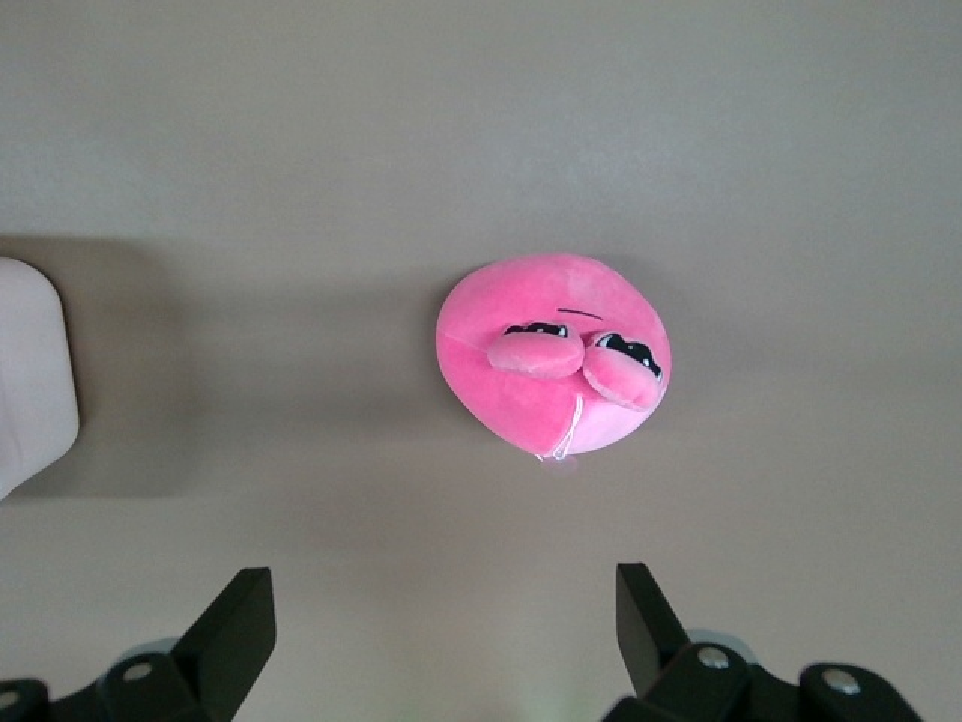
Is the pink plush seen at <556, 354> too wide to fit between gripper fingers that open to 8 centimeters? True or false? True
The location of the pink plush seen at <556, 354>: how do I move the black-and-white eye seen at <636, 349> there, using the camera's left/right, up/down and forward/back? Use cm. A rough figure will do. Left: 6 centimeters, down: 0 centimeters, back: 3 centimeters
